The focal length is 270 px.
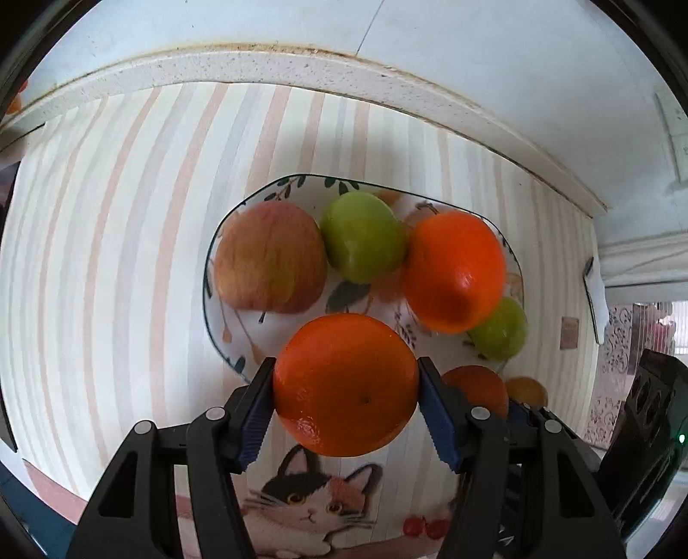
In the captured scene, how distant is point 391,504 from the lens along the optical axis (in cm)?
20.1

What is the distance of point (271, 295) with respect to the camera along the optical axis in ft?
0.416

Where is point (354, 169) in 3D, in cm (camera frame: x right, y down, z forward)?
(0.7, -10.6, 21.0)

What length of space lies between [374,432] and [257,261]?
92 mm

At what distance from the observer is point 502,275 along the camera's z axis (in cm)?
15.6

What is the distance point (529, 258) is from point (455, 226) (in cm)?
19.8

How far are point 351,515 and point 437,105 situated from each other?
425 mm

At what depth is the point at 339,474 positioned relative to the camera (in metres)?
0.190

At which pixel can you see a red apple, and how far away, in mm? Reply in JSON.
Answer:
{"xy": [269, 258], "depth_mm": 122}

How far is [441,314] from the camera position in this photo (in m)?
0.160

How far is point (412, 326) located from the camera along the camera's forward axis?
20.8cm

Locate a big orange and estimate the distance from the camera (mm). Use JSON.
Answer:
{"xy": [454, 271], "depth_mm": 145}

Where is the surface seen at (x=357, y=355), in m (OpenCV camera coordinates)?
(0.004, 0.023, 0.094)

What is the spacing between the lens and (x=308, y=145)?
200 mm

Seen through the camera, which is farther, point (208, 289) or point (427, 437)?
point (427, 437)

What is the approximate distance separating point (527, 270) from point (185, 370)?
365mm

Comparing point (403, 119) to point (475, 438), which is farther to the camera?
point (403, 119)

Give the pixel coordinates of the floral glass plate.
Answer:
(224, 340)

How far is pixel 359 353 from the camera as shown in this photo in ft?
0.311

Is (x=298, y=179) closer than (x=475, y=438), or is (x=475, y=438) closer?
(x=475, y=438)

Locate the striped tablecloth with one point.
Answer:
[108, 258]
